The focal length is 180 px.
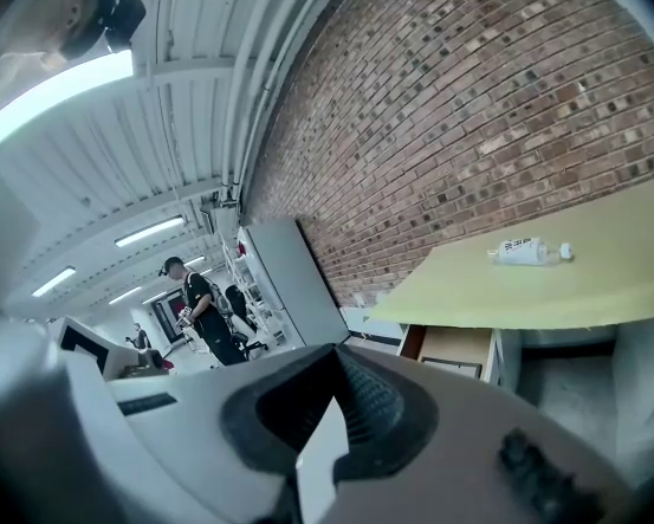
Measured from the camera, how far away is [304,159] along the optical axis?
4.660 ft

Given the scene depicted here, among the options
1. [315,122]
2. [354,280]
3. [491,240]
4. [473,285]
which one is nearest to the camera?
[473,285]

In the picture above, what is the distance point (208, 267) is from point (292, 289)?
13.665ft

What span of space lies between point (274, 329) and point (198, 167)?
2803 millimetres

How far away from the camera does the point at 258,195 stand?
2.55 metres

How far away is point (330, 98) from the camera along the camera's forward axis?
95.9 centimetres

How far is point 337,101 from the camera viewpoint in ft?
3.06

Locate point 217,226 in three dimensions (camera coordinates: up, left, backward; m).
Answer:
(0.803, 2.530, -3.731)

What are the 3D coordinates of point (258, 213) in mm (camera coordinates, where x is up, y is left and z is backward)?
(807, 1152, -2847)

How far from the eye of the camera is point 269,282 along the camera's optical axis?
1593mm

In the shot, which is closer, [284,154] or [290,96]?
[290,96]

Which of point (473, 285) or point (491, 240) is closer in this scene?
point (473, 285)

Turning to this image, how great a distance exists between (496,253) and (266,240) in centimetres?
165.7

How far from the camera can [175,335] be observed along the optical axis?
13.296 ft

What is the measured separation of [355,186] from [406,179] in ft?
1.23

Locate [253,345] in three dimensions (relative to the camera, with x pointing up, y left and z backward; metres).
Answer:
(-1.364, 1.195, -2.667)

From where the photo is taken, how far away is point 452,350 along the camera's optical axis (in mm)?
471

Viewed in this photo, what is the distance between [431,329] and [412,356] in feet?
0.41

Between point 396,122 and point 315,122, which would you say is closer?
point 396,122

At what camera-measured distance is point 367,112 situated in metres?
0.84

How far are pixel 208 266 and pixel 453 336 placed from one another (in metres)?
5.54

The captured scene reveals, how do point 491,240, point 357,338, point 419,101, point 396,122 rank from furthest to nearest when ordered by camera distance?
point 357,338
point 396,122
point 419,101
point 491,240

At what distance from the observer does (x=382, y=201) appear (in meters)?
1.03
